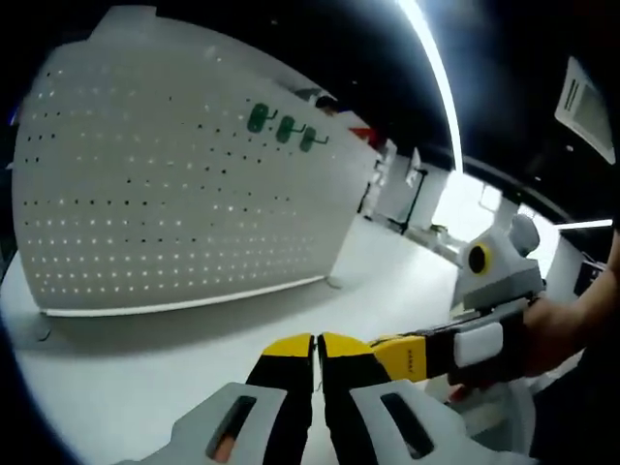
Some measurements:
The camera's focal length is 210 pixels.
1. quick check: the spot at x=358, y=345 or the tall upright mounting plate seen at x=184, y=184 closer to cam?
spot at x=358, y=345
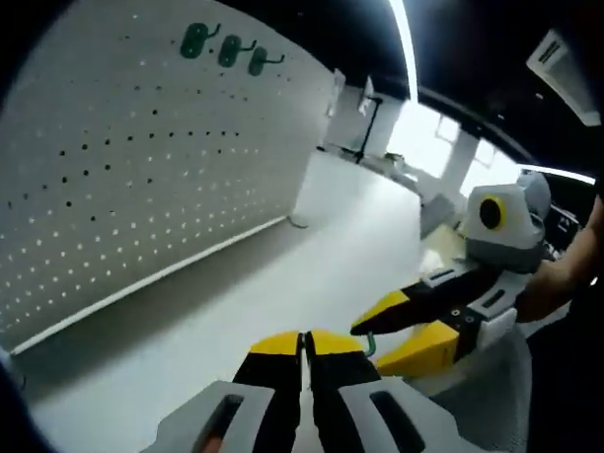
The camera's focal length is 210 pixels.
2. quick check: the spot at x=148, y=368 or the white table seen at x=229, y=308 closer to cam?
spot at x=148, y=368
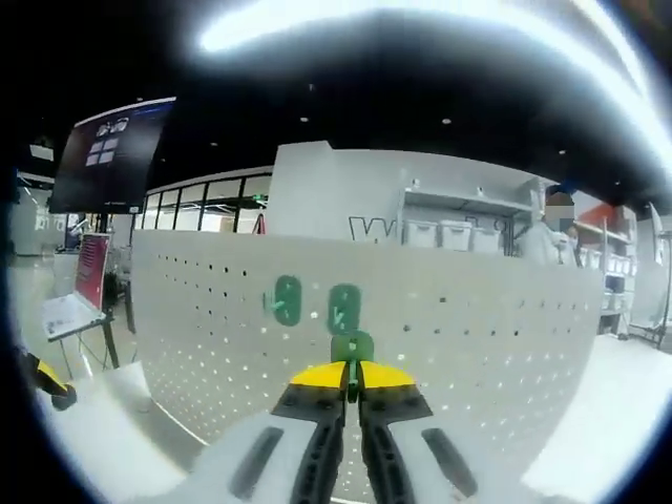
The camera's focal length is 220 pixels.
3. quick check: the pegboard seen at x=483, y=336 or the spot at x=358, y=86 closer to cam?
pegboard seen at x=483, y=336
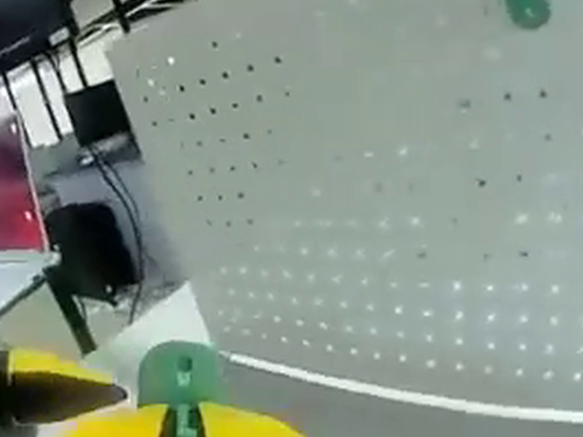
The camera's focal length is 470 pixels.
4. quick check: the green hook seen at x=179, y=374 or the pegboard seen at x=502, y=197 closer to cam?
green hook
